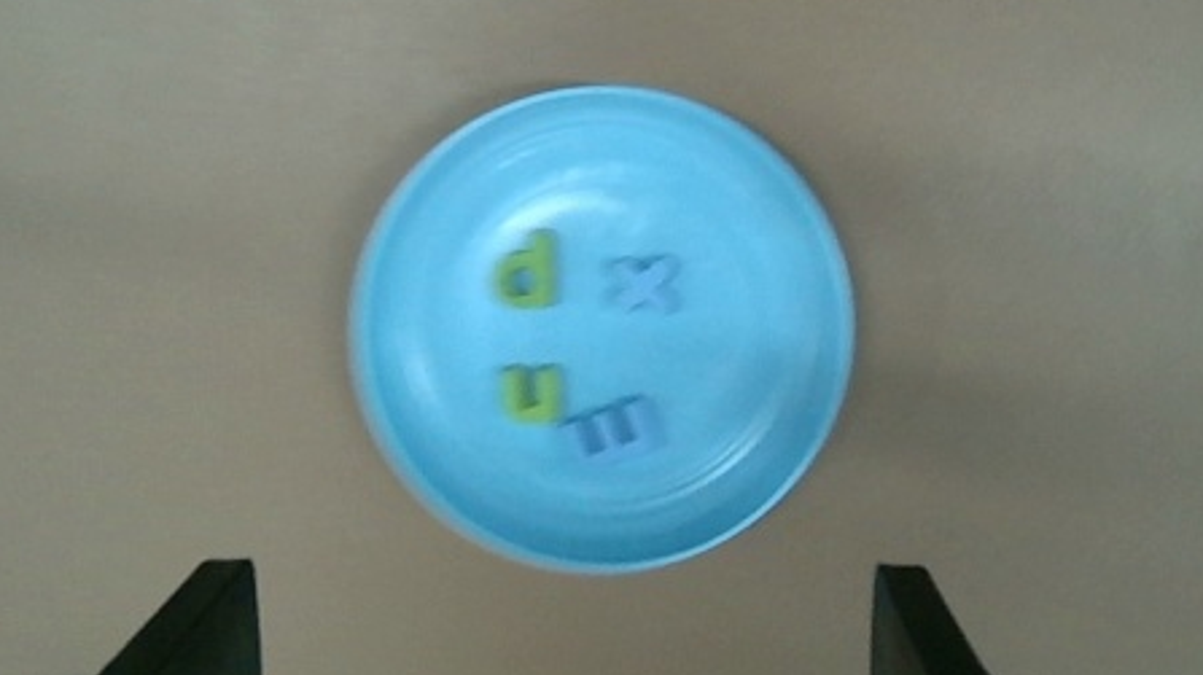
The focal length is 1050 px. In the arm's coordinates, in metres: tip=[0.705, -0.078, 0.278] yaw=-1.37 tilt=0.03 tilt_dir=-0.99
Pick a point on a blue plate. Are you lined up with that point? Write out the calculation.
Blue plate: at (606, 310)
Spot straight below the gripper: (589, 325)
Gap right in the image ≈ 0.007 m
Gap up in the image ≈ 0.006 m
Image right, in the arm's axes = (cos(yaw), sin(yaw)) = (cos(-1.37), sin(-1.37)) = (0.199, -0.980)
Image up, in the arm's axes = (-sin(yaw), cos(yaw)) = (0.980, 0.199)
Move = gap right × image right + gap up × image up = 0.007 × (0.199, -0.980) + 0.006 × (0.980, 0.199) = (0.007, -0.006) m
New position = tip + move = (0.705, -0.078) + (0.007, -0.006) = (0.712, -0.084) m
Distance to move = √(0.007² + (-0.006)²) = 0.009 m
Lined up (within 0.02 m)? 0.009 < 0.02, so yes
